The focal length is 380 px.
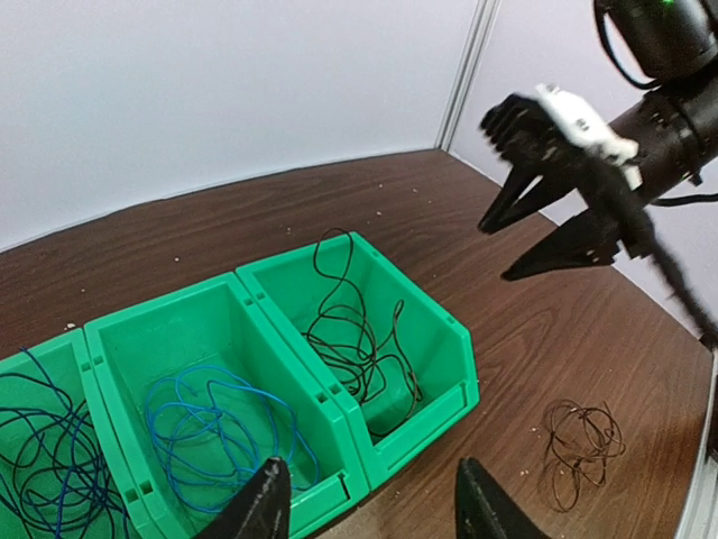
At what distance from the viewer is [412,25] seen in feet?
1.880

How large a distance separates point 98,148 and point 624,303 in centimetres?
78.8

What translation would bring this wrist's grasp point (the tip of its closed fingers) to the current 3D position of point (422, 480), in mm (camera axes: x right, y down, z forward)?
(40, 100, 168)

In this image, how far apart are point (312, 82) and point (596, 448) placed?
24.23 inches

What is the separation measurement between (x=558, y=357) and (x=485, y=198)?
353mm

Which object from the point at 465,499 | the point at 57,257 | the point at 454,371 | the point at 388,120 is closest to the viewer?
the point at 465,499

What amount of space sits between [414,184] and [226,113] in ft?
1.078

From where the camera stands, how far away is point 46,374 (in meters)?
0.186

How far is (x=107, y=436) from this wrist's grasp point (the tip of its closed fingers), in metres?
0.161

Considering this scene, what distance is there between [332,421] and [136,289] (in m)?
0.265

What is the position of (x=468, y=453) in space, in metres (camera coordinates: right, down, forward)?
(0.083, 0.143, 0.286)

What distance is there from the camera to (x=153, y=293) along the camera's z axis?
339mm

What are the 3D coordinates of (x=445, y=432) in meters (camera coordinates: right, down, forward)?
(0.065, 0.128, 0.297)

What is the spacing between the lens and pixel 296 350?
0.768ft

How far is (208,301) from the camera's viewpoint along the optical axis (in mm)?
261

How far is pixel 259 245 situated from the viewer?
427mm

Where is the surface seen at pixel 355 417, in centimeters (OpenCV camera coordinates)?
(-0.8, 8.0, 21.2)

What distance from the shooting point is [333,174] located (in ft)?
1.949

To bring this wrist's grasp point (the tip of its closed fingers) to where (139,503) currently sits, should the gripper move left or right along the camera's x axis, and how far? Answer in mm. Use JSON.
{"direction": "left", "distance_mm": 114}

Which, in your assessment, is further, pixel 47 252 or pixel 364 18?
pixel 364 18

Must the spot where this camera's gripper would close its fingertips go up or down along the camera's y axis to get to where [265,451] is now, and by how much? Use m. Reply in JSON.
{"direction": "down", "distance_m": 0.074}

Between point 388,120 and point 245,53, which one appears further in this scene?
point 388,120

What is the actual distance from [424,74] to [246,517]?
30.38 inches

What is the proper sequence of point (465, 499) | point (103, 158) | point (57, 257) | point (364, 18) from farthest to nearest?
1. point (364, 18)
2. point (103, 158)
3. point (57, 257)
4. point (465, 499)

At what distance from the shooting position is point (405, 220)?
0.533 m

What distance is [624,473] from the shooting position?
0.284m

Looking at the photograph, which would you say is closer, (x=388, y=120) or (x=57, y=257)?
(x=57, y=257)
